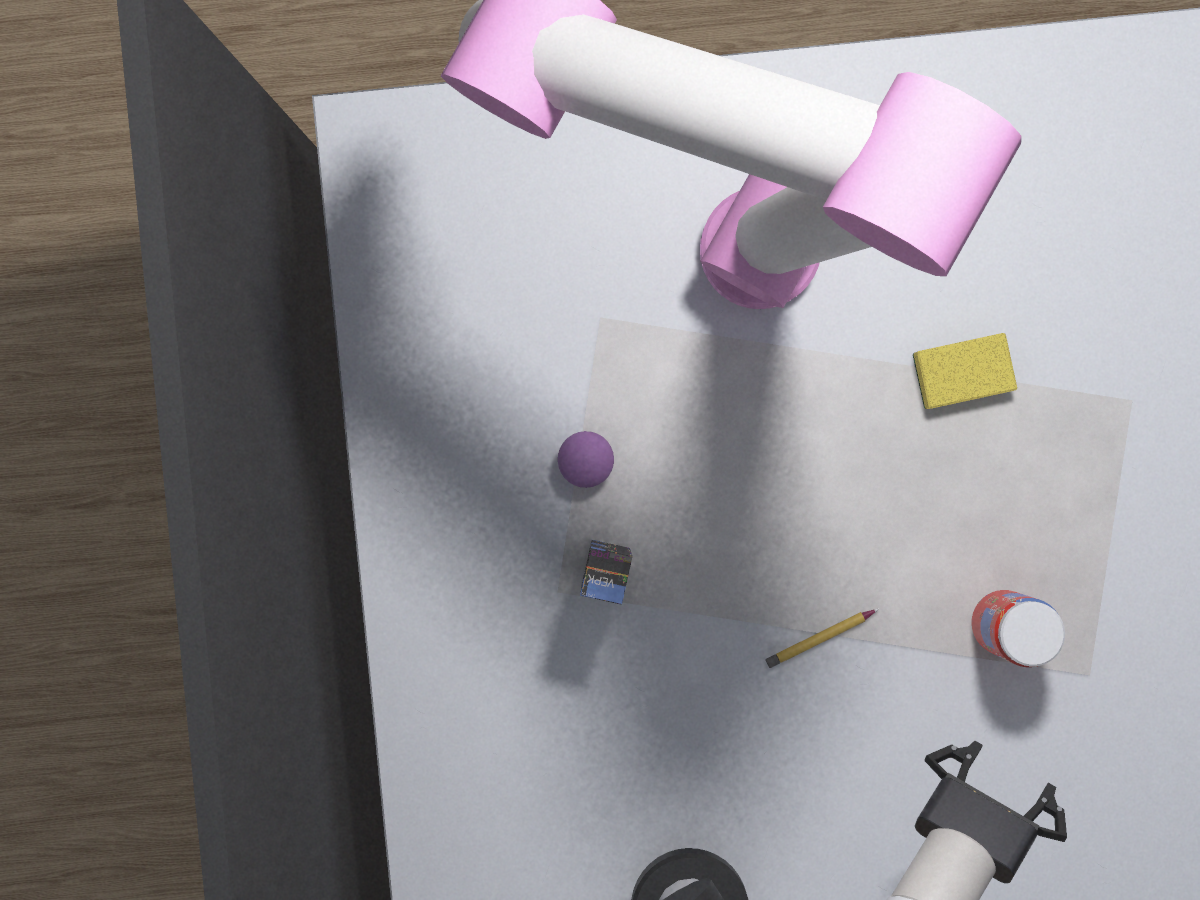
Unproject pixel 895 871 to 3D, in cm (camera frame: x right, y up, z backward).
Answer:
(29.9, -42.7, -213.8)

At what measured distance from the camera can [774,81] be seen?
141.4 centimetres

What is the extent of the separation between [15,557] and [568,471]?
1.020 meters

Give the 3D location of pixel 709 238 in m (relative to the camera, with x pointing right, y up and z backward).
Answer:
(0.109, 0.211, -2.106)

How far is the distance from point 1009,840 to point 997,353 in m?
0.517

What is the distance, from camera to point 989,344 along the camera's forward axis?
2104 millimetres

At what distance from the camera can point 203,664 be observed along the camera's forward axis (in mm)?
1557

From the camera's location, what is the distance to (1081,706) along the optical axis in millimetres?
2139

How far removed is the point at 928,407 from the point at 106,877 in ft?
4.371

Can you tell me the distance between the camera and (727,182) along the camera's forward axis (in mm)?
2141

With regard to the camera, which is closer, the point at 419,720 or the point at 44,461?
the point at 419,720

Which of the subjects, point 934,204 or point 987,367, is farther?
point 987,367

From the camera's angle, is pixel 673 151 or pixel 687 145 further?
pixel 673 151

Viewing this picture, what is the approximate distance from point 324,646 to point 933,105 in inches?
41.94

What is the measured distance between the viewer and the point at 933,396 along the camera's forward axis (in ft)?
6.902

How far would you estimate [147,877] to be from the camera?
278.1 centimetres

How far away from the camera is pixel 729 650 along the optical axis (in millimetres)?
2139
